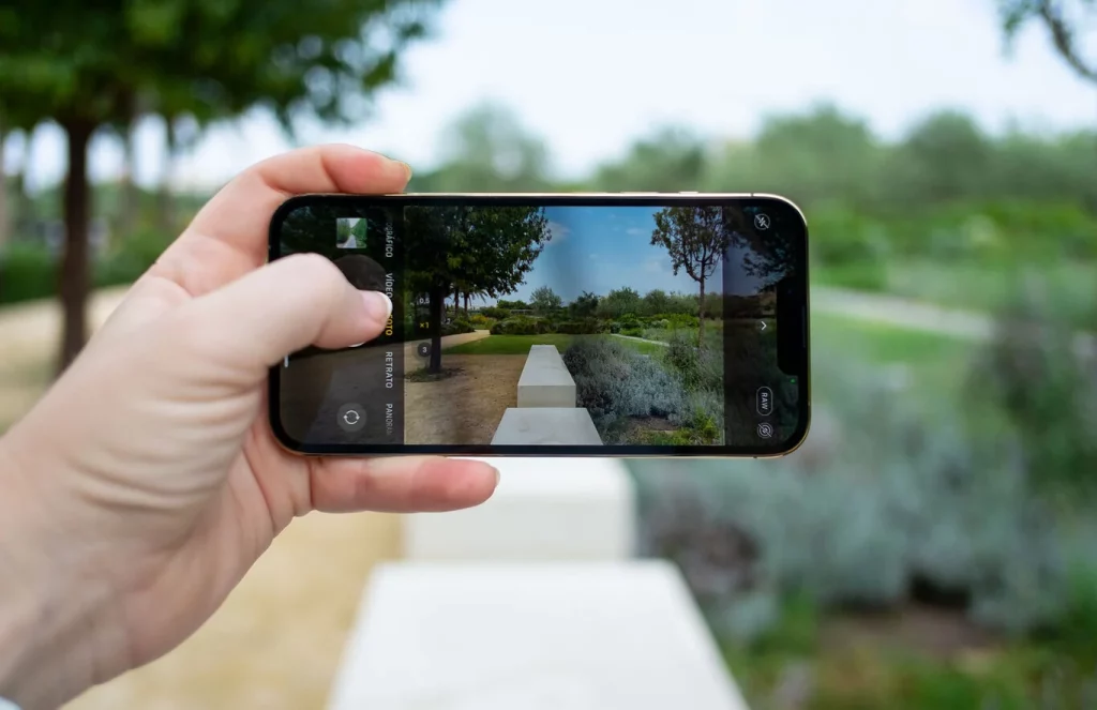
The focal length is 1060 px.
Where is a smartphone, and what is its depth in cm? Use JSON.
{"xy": [554, 325], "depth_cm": 28.4}
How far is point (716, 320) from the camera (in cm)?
29.0
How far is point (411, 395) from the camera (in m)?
0.292
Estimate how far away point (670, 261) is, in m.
0.287
